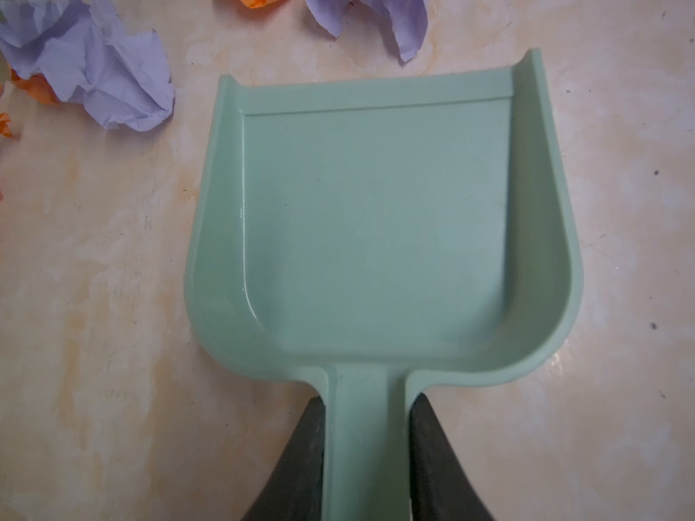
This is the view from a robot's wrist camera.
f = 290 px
Query: Please determine whether the spot at pixel (120, 140) is closer to the camera than the spot at pixel (631, 229). Yes or no?
Result: No
Query: What's the additional depth of the spot at pixel (83, 319) compared with the dustpan seen at (375, 226)?
Result: 28 mm
Query: Say whether the spot at pixel (160, 374) is located less than 280 mm from the camera that shot this. Yes or no?
Result: Yes
